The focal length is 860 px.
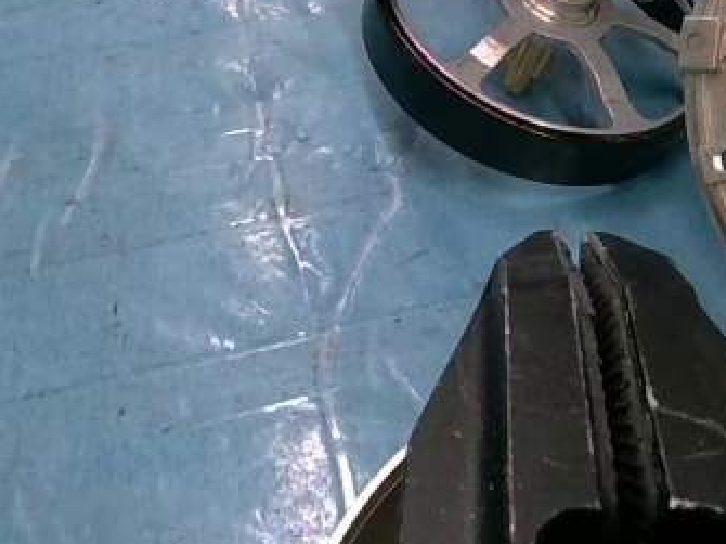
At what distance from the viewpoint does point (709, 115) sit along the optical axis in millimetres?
117

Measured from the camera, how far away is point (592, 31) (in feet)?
0.640

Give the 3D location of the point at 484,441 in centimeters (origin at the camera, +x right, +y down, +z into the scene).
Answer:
(1.0, 1.3, 6.8)

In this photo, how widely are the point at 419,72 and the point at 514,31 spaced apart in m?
0.027

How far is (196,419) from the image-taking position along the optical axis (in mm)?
159

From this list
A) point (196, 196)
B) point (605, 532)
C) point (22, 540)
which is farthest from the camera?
point (196, 196)

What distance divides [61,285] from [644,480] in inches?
5.68

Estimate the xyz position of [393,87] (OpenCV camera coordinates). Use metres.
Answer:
(0.007, -0.042, 0.193)

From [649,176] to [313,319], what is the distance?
85 millimetres

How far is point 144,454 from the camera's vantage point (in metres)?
0.155

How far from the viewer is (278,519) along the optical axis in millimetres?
146

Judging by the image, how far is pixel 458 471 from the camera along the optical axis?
0.067m

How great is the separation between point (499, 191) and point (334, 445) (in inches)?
2.88

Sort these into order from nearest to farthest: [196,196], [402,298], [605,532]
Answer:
[605,532] → [402,298] → [196,196]

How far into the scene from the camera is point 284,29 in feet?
0.799

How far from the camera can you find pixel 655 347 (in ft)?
0.238

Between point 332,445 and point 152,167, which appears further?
point 152,167

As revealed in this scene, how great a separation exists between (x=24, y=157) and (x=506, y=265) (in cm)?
15.4

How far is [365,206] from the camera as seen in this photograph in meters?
0.194

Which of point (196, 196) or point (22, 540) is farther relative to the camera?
point (196, 196)

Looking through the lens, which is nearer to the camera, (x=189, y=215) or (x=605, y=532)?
(x=605, y=532)

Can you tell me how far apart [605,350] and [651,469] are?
0.050 feet

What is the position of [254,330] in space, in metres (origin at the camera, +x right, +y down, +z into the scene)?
(-0.020, 0.011, 0.172)
